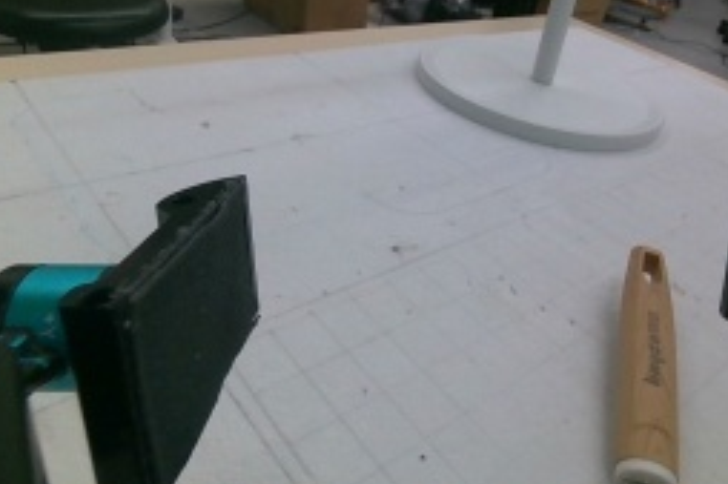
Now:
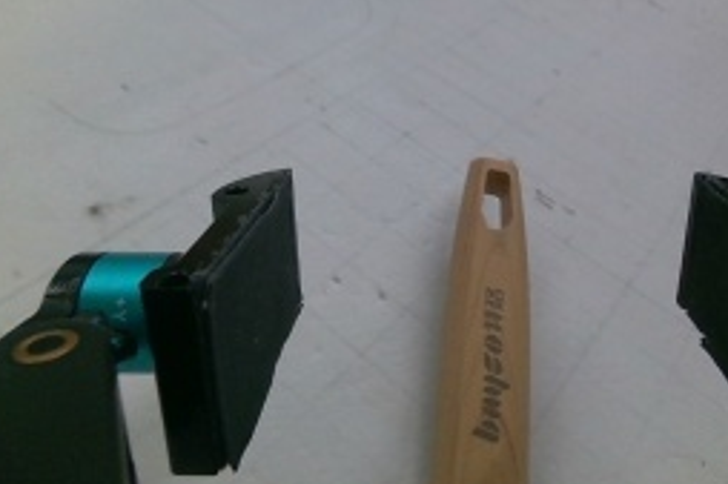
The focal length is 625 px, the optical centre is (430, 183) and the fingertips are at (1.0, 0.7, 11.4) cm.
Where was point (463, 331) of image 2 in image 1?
[633, 332]
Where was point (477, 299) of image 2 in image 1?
[642, 316]
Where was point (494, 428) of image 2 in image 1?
[657, 381]
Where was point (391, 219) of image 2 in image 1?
[575, 282]
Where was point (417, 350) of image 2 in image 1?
[597, 354]
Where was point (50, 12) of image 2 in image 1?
[353, 142]
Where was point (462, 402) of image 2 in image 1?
[636, 366]
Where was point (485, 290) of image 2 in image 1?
[647, 312]
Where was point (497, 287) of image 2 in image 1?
[655, 311]
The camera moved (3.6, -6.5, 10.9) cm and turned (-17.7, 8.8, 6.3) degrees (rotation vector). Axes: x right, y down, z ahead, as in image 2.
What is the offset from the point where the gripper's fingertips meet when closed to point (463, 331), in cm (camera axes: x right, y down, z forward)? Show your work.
Same point in image 1: (633, 332)
Lens distortion: small
Corrected for the turn = (633, 332) rotated by (17.7, -8.8, -6.3) degrees = (532, 118)
Disparity in y = 118 − 331 = -213 px
Pixels from centre = 118 − 183 = -65 px
Depth = (focal length × move down − pixels from centre × move ahead) / disparity = (625 × (-6.5) − (-65) × 10.9) / (-213) = (-4062.5 − (-708.5)) / (-213) = -3354 / (-213) = 15.7 cm
Right of the camera = (x − centre x) × depth / focal length = (463 − 430) × 15.7 / 625 = 0.8 cm
Down from the camera = (y − centre y) × depth / focal length = (331 − 183) × 15.7 / 625 = 3.7 cm
Offset = (right, down, depth) − fingertips = (0.8, 3.7, 15.7) − (1.0, 0.7, 11.4) = (-0.2, 3.0, 4.3) cm
Between the fingers? no
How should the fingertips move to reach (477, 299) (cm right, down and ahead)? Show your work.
Same point in image 1: (642, 316)
Lens distortion: small
Corrected for the turn = (642, 316) rotated by (17.7, -8.8, -6.3) degrees = (539, 102)
Disparity in y = 102 − 299 = -197 px
Pixels from centre = 102 − 183 = -81 px
Depth = (focal length × move down − pixels from centre × move ahead) / disparity = (625 × (-6.5) − (-81) × 10.9) / (-197) = (-4062.5 − (-882.9)) / (-197) = -3179.6 / (-197) = 16.1 cm
Right of the camera = (x − centre x) × depth / focal length = (477 − 430) × 16.1 / 625 = 1.2 cm
Down from the camera = (y − centre y) × depth / focal length = (299 − 183) × 16.1 / 625 = 3.0 cm
Offset = (right, down, depth) − fingertips = (1.2, 3.0, 16.1) − (1.0, 0.7, 11.4) = (0.2, 2.3, 4.7) cm
Between the fingers? no
